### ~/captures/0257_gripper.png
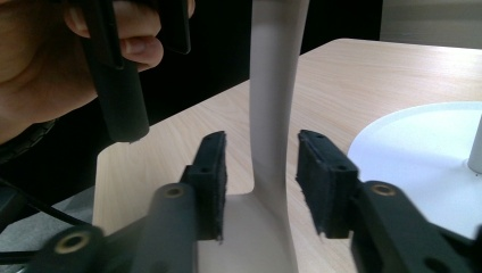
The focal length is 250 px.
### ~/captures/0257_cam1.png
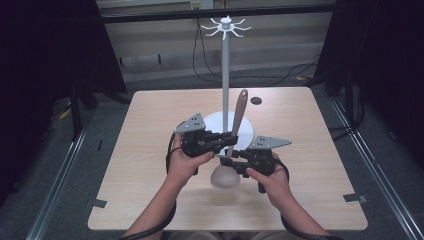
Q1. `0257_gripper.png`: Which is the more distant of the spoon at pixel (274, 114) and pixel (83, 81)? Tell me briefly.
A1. Pixel (83, 81), by depth.

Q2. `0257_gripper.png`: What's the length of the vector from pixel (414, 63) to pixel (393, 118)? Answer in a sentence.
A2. It's about 197 mm.

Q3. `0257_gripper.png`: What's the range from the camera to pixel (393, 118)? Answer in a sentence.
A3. It's roughly 280 mm from the lens.

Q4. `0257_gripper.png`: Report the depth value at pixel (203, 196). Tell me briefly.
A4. Roughly 77 mm.

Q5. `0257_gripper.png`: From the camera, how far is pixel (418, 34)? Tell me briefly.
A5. Close to 1338 mm.

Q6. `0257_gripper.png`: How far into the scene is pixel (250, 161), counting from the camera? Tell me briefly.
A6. Somewhere near 308 mm.

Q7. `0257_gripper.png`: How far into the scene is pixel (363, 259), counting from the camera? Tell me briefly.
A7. Somewhere near 70 mm.

